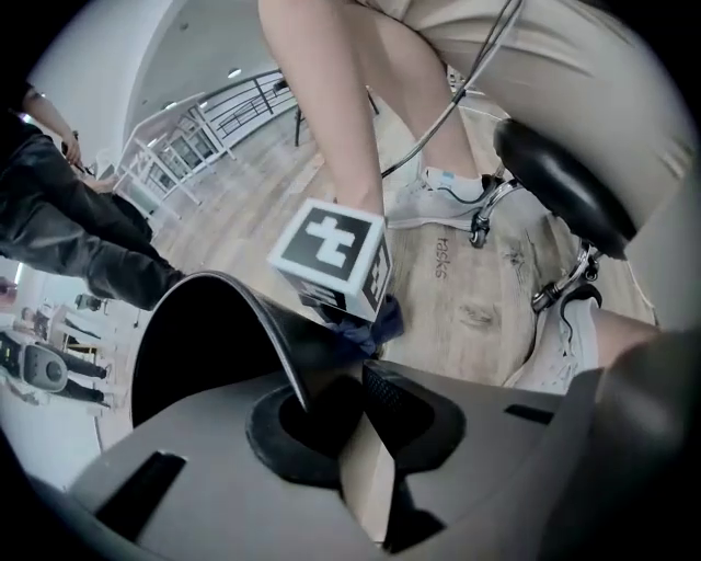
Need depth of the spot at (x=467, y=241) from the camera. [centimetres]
31.5
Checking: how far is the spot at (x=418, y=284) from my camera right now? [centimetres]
30.5
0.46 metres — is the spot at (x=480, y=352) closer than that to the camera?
yes
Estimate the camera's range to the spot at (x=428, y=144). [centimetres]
24.0
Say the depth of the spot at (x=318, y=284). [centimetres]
10.3
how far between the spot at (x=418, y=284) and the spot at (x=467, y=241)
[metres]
0.155
